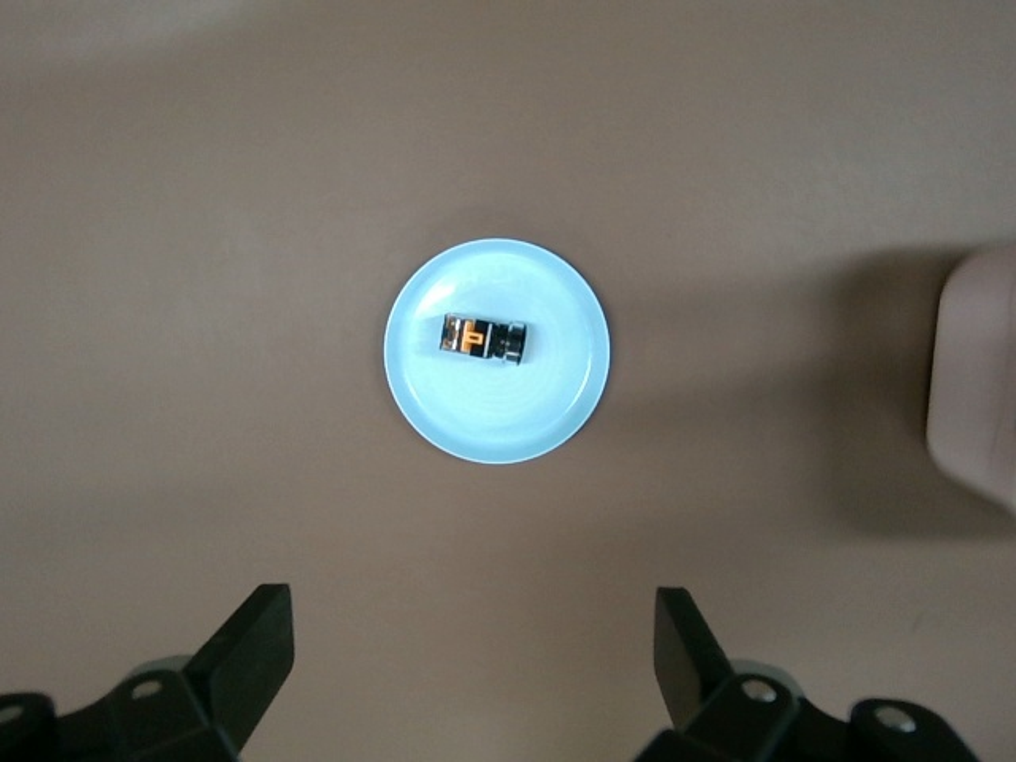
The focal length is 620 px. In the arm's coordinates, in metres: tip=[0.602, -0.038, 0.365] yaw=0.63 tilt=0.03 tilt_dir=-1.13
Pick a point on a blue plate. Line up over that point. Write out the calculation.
Blue plate: pixel (488, 411)
Spot straight below the gripper: (503, 410)
Offset right in the image ≈ -0.014 m
Offset up in the image ≈ 0.000 m
Image right, in the arm's axes = (cos(yaw), sin(yaw)) = (cos(0.63), sin(0.63)) = (0.808, 0.589)
Image up, in the arm's axes = (-sin(yaw), cos(yaw)) = (-0.589, 0.808)
Move = offset right · image right + offset up · image up = -0.014 · (0.808, 0.589) + 0.000 · (-0.589, 0.808) = (-0.011, -0.008) m
Goal = tip + move = (0.602, -0.038) + (-0.011, -0.008) = (0.591, -0.046) m
Distance to move = √((-0.011)² + (-0.008)²) = 0.014 m
Lined up already (within 0.02 m)? 0.014 < 0.02, so yes
